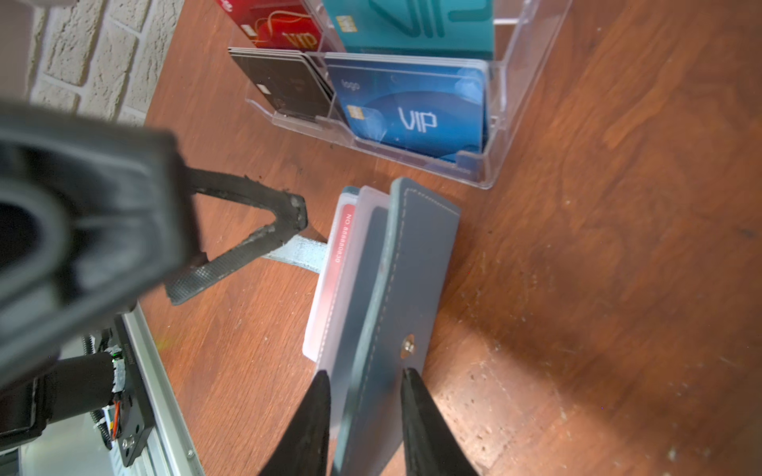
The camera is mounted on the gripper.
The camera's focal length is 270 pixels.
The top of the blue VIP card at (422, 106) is 2.2 inches above the tabletop.
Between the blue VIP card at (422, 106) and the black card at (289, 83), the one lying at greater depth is the black card.
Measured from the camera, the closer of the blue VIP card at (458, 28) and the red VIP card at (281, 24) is the blue VIP card.
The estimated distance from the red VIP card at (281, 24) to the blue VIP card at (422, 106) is 4.2 inches.
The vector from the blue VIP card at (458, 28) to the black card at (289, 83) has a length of 4.6 inches.
